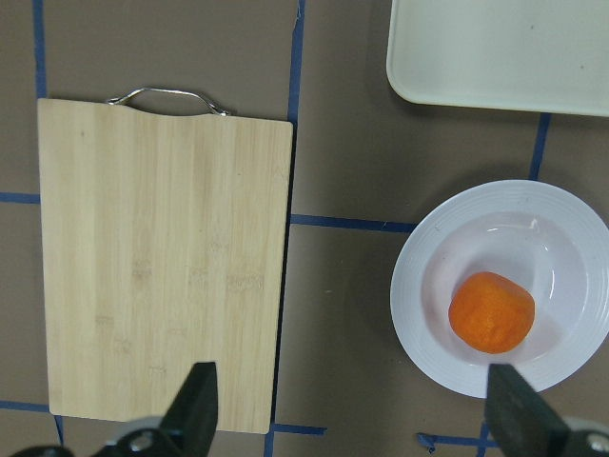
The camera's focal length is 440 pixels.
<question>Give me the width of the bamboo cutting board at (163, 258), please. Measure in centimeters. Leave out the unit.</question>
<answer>24</answer>
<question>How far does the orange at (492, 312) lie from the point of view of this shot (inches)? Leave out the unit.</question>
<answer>16</answer>
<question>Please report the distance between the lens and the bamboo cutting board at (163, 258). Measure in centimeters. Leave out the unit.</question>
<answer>45</answer>
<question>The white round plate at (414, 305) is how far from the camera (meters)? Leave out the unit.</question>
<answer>0.44</answer>
